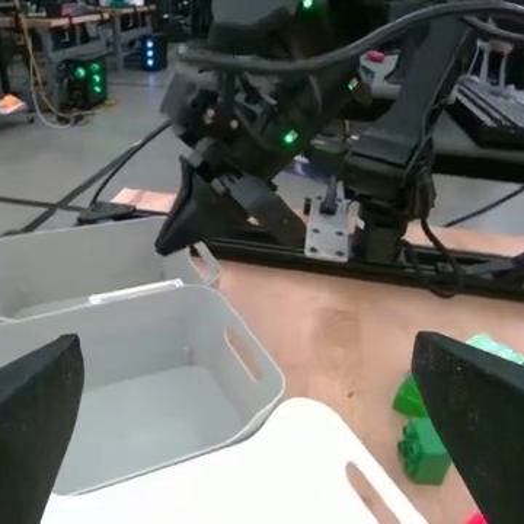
Judged from the camera's view, is the sentence 'the green brick near (422,453) is not on the gripper's right' true or false?
(A) false (B) true
A
Is the claim 'the white plastic tray near (176,402) is not on the right side of the photo' correct?
(A) yes (B) no
A
Should someone behind the camera, looking the same way, grab the green brick near (422,453) with their left or right hand to avoid reaching across their body?
(A) left (B) right
B
